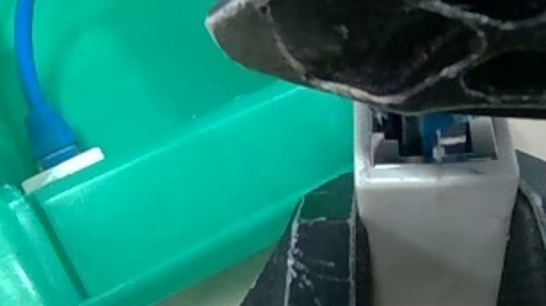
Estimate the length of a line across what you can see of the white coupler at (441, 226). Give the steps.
Actual span: about 1.6 cm
Edges: (365, 226), (507, 226)
Apparent span = 507 - 365 = 142 px
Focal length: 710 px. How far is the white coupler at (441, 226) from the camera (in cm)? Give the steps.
Depth = focal length * actual span / apparent span = 710 * 1.6 / 142 = 8.0 cm
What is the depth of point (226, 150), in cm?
12.3
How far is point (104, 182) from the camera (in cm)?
11.5
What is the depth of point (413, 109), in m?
0.064
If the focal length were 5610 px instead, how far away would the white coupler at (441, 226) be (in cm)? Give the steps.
Depth = focal length * actual span / apparent span = 5610 * 1.6 / 142 = 63.2 cm
